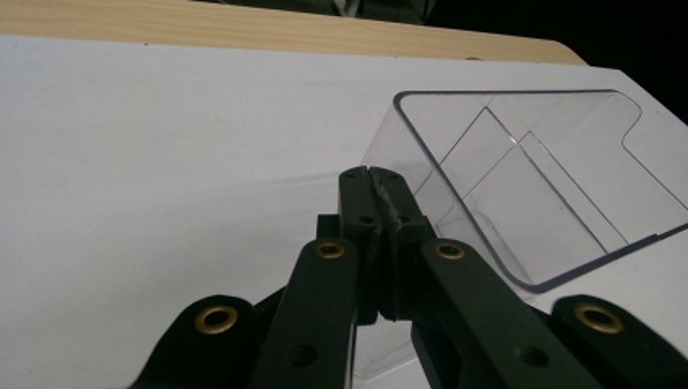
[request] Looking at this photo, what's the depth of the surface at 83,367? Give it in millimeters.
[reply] 123
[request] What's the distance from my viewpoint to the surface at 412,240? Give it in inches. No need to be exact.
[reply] 3
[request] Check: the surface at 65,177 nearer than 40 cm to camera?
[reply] yes
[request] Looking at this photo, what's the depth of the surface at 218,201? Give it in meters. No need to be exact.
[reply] 0.18
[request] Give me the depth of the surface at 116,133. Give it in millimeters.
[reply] 183
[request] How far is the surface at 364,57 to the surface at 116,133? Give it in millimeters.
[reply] 200
